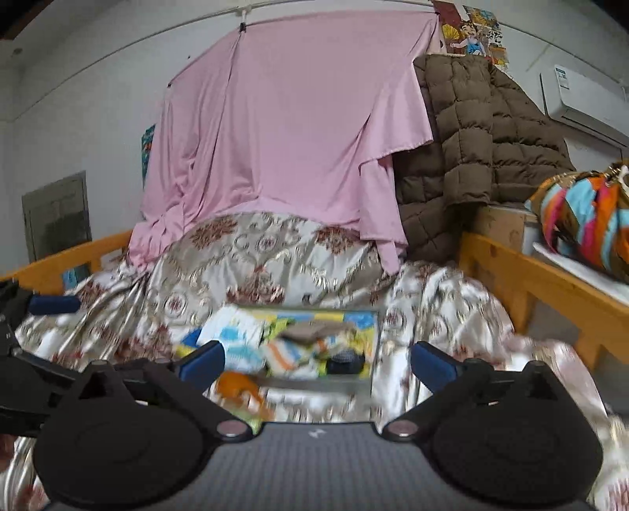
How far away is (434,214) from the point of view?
713 mm

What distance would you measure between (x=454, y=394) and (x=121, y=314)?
668 mm

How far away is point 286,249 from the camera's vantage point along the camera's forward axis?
29.30 inches

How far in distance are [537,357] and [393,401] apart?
199 millimetres

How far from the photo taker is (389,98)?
2.520 feet

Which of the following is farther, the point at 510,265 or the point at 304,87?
the point at 304,87

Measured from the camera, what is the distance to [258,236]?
2.603 ft

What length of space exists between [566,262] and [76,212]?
6.947 feet

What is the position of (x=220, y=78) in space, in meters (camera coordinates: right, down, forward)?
(-0.436, -0.868, 1.033)

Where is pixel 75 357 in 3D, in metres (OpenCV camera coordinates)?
(-0.437, 0.151, 0.372)

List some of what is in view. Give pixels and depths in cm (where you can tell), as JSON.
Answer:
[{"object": "tray", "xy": [315, 383], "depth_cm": 39.7}, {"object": "colourful striped bag", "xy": [590, 220]}, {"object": "brown quilted jacket", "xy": [480, 130], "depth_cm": 54.6}, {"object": "patterned satin bedspread", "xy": [256, 267], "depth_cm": 72.5}, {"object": "pink cloth", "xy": [291, 149], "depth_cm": 106.5}]

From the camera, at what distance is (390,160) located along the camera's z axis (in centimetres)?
78.8

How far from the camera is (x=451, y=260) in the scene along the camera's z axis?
72.6 cm

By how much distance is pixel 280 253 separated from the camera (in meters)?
0.733

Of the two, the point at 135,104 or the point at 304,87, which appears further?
the point at 135,104

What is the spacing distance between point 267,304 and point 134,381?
0.612 meters

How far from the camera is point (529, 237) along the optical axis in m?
0.451

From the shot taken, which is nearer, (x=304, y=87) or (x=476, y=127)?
(x=476, y=127)
